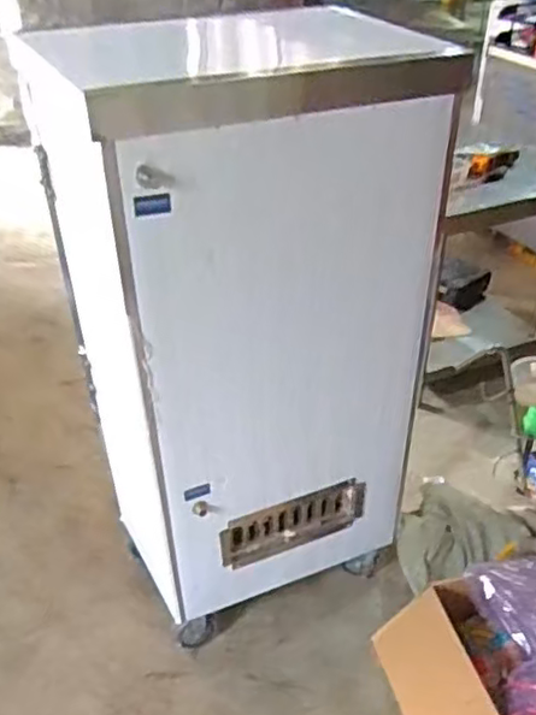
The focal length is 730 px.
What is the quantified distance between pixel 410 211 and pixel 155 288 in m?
0.54

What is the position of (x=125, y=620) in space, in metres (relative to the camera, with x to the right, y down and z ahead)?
(-0.375, 0.687, 1.813)

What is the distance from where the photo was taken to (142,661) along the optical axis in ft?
5.68

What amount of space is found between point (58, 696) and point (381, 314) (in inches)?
47.03

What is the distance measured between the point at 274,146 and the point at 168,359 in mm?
399

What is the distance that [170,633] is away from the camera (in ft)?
5.78

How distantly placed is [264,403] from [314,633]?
750 mm

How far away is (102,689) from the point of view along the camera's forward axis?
1.69m

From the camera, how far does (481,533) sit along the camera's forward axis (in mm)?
1948

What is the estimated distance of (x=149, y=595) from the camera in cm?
187.6

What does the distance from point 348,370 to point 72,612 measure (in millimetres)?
977

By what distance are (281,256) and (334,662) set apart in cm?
111.0

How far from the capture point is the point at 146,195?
1244 mm

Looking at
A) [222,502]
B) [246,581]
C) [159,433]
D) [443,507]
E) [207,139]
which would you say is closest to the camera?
[207,139]

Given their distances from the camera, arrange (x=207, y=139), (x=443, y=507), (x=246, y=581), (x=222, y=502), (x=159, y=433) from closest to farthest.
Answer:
(x=207, y=139)
(x=159, y=433)
(x=222, y=502)
(x=246, y=581)
(x=443, y=507)

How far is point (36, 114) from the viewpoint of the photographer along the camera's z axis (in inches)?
62.30

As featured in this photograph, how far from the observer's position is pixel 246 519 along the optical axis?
1.67 meters

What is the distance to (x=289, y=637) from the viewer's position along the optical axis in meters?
1.88

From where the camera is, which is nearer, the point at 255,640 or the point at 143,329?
the point at 143,329

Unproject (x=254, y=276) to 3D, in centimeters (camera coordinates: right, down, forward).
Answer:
(-2.2, -13.5, 141.1)

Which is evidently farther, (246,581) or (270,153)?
(246,581)

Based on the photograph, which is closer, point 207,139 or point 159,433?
point 207,139

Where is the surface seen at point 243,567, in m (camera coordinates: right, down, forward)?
(-0.061, 0.520, 1.734)
